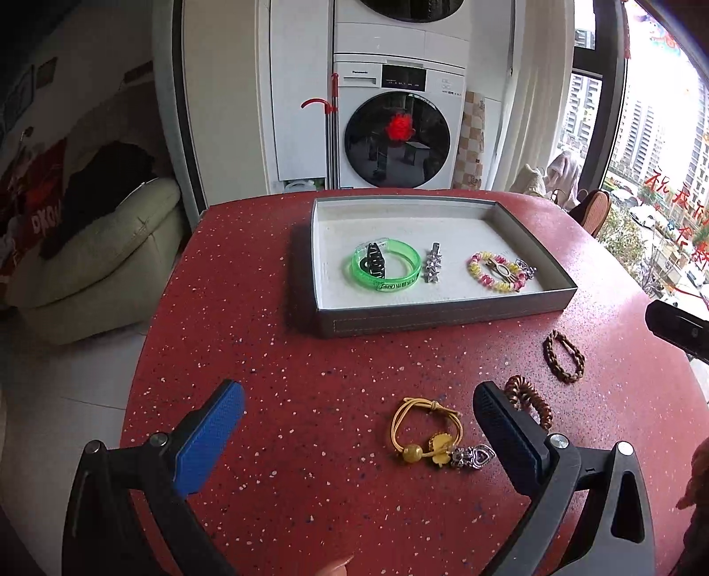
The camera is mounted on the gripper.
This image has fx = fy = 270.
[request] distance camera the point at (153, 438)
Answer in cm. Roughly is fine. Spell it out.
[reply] Six centimetres
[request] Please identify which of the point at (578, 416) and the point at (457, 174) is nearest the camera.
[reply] The point at (578, 416)
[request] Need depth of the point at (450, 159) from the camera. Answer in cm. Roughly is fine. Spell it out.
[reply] One hundred sixteen centimetres
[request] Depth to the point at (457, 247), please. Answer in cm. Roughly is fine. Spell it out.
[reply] Thirty-four centimetres
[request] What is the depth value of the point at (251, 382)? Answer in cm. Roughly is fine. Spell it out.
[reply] Twenty centimetres
